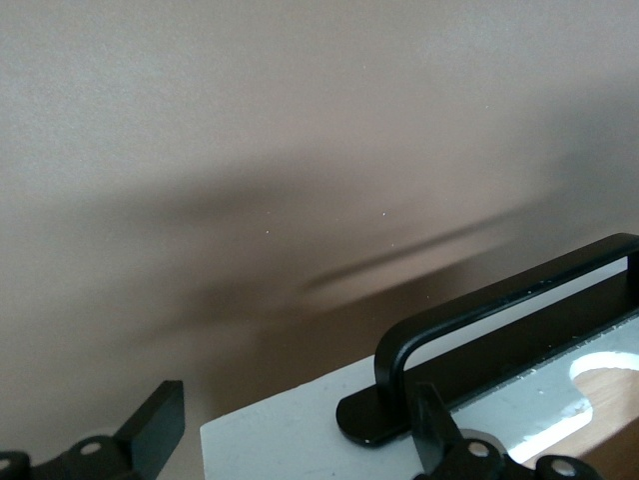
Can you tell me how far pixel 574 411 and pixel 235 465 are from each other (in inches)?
5.81

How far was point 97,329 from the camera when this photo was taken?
25.2 cm

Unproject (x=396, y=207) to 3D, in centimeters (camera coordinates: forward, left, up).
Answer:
(31.5, -6.0, 3.0)

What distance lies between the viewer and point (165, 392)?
0.138 meters

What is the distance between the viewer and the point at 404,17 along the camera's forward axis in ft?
0.910

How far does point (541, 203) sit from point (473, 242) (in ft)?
0.286

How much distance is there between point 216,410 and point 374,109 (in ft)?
0.852

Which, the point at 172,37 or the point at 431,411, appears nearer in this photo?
the point at 431,411

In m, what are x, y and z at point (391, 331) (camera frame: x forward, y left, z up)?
(0.164, -0.029, -0.037)

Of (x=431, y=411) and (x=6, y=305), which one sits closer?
(x=431, y=411)

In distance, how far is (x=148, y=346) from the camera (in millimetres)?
268

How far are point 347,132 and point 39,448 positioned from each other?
0.302 m

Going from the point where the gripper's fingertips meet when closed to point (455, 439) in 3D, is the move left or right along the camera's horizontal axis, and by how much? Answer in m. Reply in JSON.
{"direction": "right", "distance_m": 0.050}

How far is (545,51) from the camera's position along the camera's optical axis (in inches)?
13.08

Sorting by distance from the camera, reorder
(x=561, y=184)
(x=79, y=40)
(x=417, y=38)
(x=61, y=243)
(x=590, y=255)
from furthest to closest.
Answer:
(x=561, y=184) → (x=417, y=38) → (x=61, y=243) → (x=79, y=40) → (x=590, y=255)

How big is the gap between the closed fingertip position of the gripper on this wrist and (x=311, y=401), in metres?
0.019

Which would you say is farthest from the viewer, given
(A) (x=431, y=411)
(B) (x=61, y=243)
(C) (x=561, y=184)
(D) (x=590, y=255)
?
(C) (x=561, y=184)

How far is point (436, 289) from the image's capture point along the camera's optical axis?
0.354 m

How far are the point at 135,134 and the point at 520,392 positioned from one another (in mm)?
250

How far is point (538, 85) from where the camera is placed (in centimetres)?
33.8

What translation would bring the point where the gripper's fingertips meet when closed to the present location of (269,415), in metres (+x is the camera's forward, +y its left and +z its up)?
(0.012, 0.014, -0.016)

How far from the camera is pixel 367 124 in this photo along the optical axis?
288 mm

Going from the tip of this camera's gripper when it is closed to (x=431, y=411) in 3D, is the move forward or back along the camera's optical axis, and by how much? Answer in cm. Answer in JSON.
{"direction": "back", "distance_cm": 4.0}

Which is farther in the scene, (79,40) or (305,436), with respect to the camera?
(79,40)

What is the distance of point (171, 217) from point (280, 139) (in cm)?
9.0

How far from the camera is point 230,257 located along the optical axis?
274 millimetres

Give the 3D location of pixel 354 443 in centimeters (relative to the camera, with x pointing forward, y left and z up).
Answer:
(15.9, -1.3, -8.2)
